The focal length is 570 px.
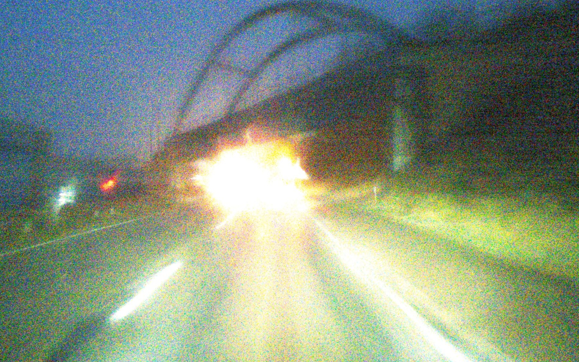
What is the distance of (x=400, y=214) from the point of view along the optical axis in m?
21.4

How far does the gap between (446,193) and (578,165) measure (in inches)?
244

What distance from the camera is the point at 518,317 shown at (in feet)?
19.7

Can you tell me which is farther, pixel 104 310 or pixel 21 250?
pixel 21 250

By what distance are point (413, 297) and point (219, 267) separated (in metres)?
3.84

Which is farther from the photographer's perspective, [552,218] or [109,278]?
[552,218]

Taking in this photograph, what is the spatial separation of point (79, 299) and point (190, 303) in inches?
59.0

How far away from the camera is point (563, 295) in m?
7.08

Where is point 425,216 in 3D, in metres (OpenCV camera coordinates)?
(4.47, 1.11, 18.79)

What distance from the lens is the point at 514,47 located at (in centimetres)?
2511

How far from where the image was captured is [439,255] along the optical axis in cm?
1076

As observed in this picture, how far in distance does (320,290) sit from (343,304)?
0.96m

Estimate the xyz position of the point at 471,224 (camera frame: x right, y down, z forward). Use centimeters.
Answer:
(460, 105, 1442)

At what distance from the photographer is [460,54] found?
88.8ft

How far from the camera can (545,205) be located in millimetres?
11285

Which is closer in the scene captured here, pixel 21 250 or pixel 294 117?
pixel 21 250

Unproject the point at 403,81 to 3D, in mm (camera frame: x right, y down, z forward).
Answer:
(5900, -4930, 29611)

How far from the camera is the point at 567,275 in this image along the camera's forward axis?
8422 millimetres

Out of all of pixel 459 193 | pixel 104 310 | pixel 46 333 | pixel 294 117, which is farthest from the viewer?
pixel 294 117

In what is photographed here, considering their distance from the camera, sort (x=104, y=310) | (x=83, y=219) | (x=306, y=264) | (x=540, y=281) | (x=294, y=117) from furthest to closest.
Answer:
(x=294, y=117), (x=83, y=219), (x=306, y=264), (x=540, y=281), (x=104, y=310)

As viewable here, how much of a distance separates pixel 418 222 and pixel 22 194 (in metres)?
55.1

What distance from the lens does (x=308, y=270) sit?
1005 cm

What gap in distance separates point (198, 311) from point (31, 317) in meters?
1.88
